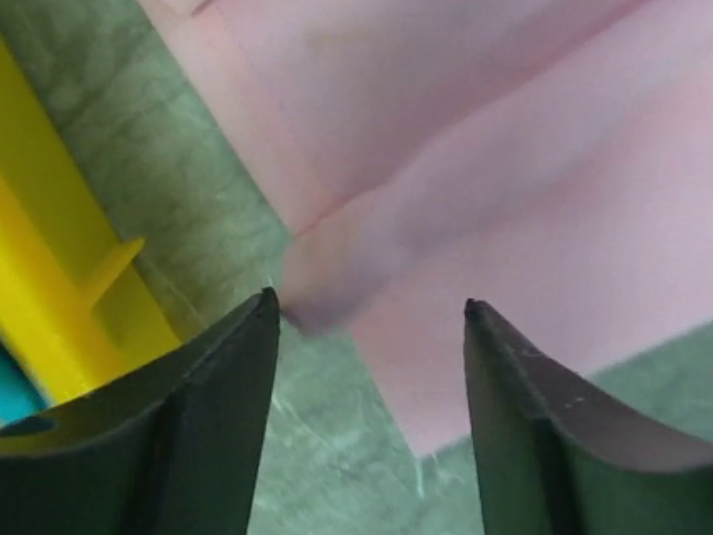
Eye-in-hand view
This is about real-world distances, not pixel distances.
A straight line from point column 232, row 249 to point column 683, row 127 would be 13.0 cm long.
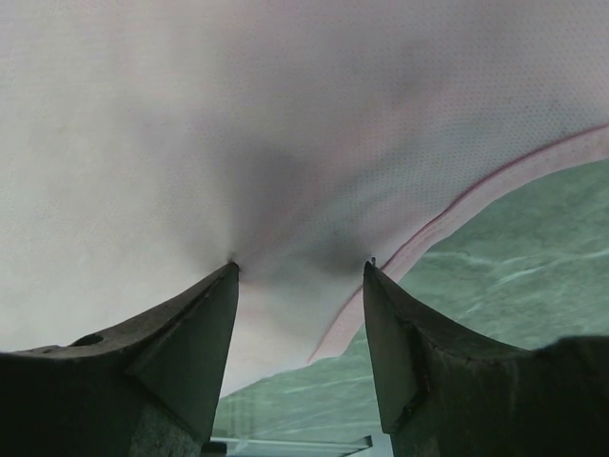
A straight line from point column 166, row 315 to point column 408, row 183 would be 8.5 cm long.
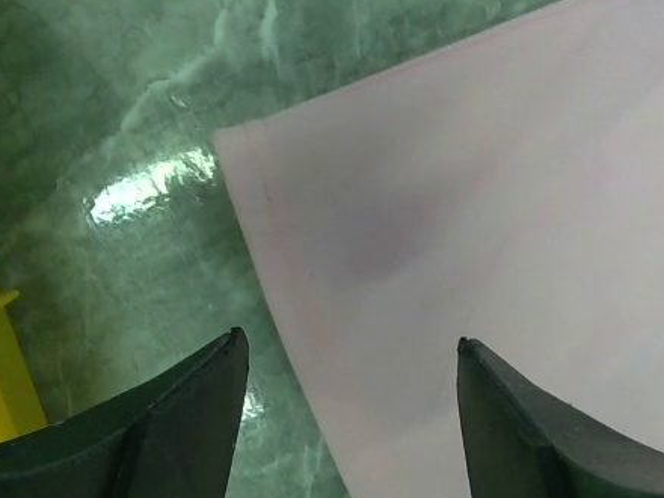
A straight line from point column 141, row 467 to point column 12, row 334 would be 14.1 cm long.
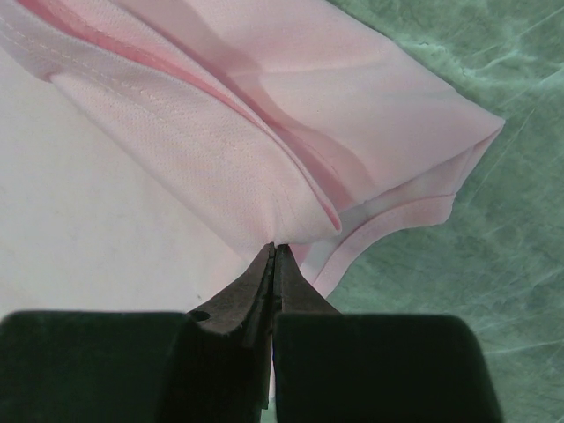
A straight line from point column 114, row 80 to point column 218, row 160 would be 5.9 cm long.
